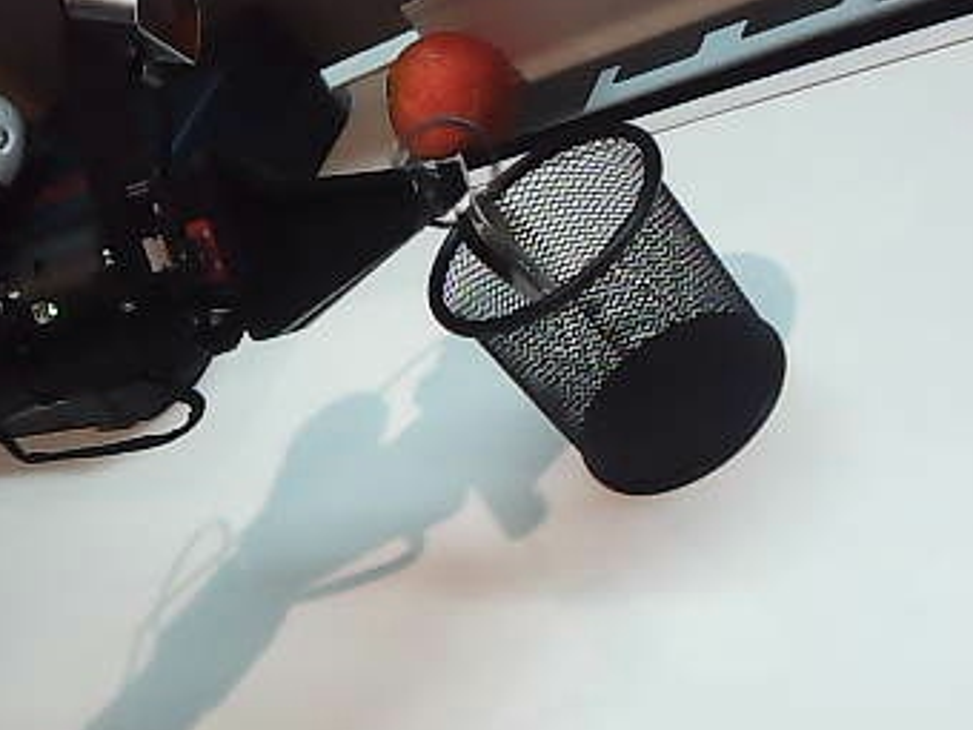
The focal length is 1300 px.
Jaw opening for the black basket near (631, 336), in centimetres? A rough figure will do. 8 cm
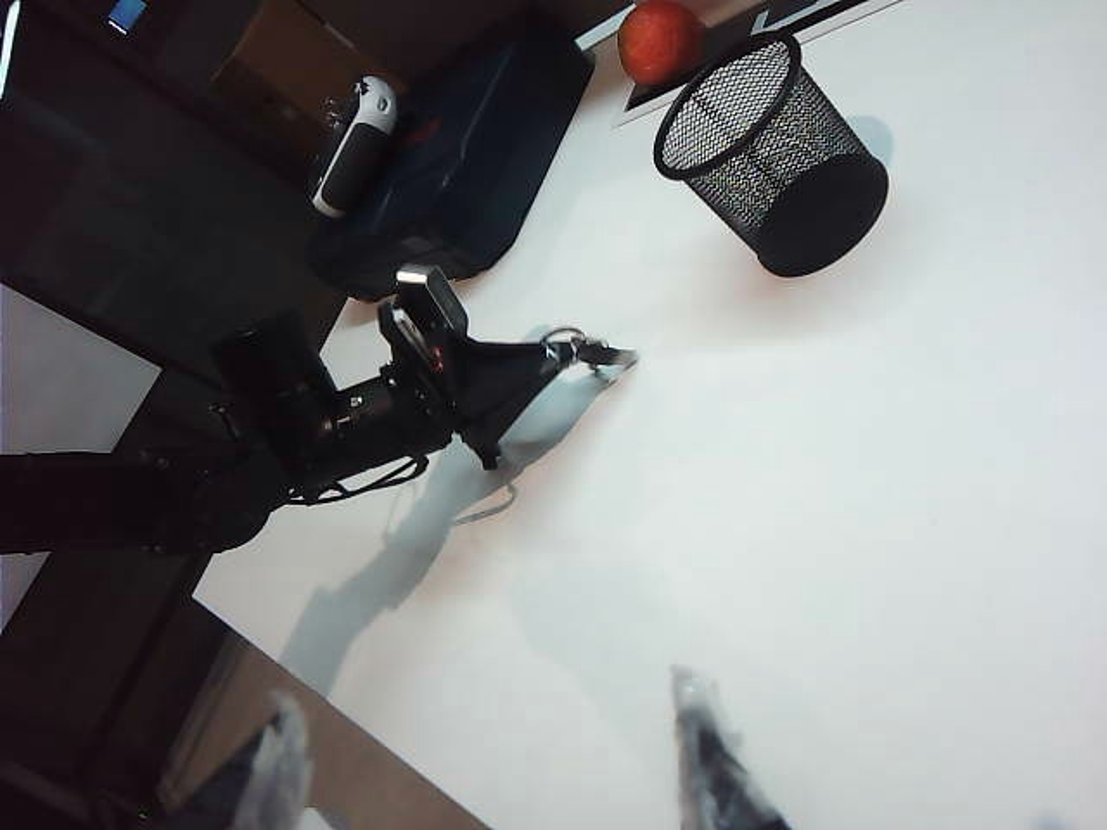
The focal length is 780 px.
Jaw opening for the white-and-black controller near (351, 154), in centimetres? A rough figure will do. 6 cm
